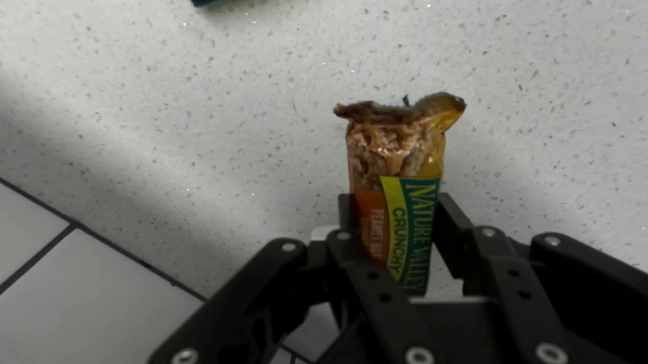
Taking depth into account, the point at (113, 149) and the Nature Valley Crunchy bar near (400, 201) are 188 millimetres apart.
A string stretched from the point at (329, 342) to the point at (396, 186) would measure 187 millimetres.
The distance separating the point at (494, 71) and the point at (295, 184) is roughly 130 millimetres.
The point at (545, 229) lies at roughly 235 millimetres from the camera.
The camera is separated from the point at (494, 71) by 195 millimetres.
The estimated depth of the point at (396, 186) from the camera is 149 millimetres.
In this image, the depth of the point at (329, 342) is roughly 287 millimetres.
The Nature Valley Crunchy bar near (400, 201) lies at roughly 153 millimetres from the camera.
